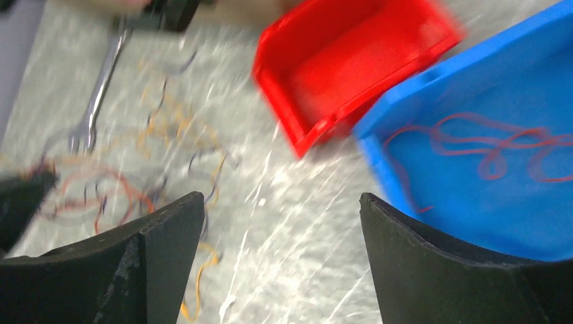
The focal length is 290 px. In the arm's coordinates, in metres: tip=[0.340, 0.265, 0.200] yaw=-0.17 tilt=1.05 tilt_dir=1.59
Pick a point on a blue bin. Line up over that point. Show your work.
Blue bin: pixel (506, 81)
Spot straight below the gripper: (343, 201)
Error right in the picture ≈ 0.165 m
Error up in the picture ≈ 0.115 m
Picture right, in the arm's axes = (cos(yaw), sin(yaw)) = (cos(-0.17), sin(-0.17)) = (0.986, -0.169)
Picture up, in the arm's axes = (-sin(yaw), cos(yaw)) = (0.169, 0.986)
Move = error right * picture right + error up * picture up = 0.165 * (0.986, -0.169) + 0.115 * (0.169, 0.986) = (0.182, 0.086) m
Goal = tip + move = (0.340, 0.265) + (0.182, 0.086) = (0.522, 0.351) m
Distance to move = sqrt(0.182^2 + 0.086^2) = 0.201 m
Lined up to begin with (within 0.02 m)? 0.201 >= 0.02, so no
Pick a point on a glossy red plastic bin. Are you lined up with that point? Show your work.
Glossy red plastic bin: pixel (342, 48)
Spot straight below the gripper: (343, 201)
Error right in the picture ≈ 0.006 m
Error up in the picture ≈ 0.177 m
Picture right, in the arm's axes = (cos(yaw), sin(yaw)) = (cos(-0.17), sin(-0.17)) = (0.986, -0.169)
Picture up, in the arm's axes = (-sin(yaw), cos(yaw)) = (0.169, 0.986)
Move = error right * picture right + error up * picture up = 0.006 * (0.986, -0.169) + 0.177 * (0.169, 0.986) = (0.036, 0.174) m
Goal = tip + move = (0.340, 0.265) + (0.036, 0.174) = (0.376, 0.439) m
Distance to move = sqrt(0.036^2 + 0.174^2) = 0.178 m
Lined up (within 0.02 m)? 0.178 >= 0.02, so no
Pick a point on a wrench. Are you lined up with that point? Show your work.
Wrench: pixel (84, 131)
Spot straight below the gripper: (343, 201)
Error right in the picture ≈ -0.392 m
Error up in the picture ≈ 0.108 m
Picture right, in the arm's axes = (cos(yaw), sin(yaw)) = (cos(-0.17), sin(-0.17)) = (0.986, -0.169)
Picture up, in the arm's axes = (-sin(yaw), cos(yaw)) = (0.169, 0.986)
Move = error right * picture right + error up * picture up = -0.392 * (0.986, -0.169) + 0.108 * (0.169, 0.986) = (-0.368, 0.173) m
Goal = tip + move = (0.340, 0.265) + (-0.368, 0.173) = (-0.028, 0.438) m
Distance to move = sqrt((-0.368)^2 + 0.173^2) = 0.407 m
Lined up (within 0.02 m)? 0.407 >= 0.02, so no
